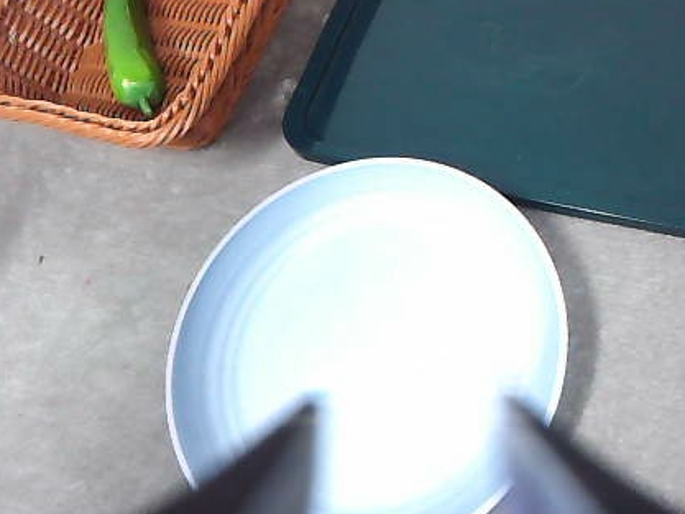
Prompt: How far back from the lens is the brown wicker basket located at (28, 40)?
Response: Depth: 505 mm.

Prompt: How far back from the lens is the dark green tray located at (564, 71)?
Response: Depth: 389 mm.

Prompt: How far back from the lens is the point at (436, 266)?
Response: Depth: 376 mm.

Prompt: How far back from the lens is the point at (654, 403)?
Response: Depth: 309 mm.

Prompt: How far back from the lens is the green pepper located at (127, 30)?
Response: Depth: 471 mm.

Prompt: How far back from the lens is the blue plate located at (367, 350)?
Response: Depth: 372 mm.

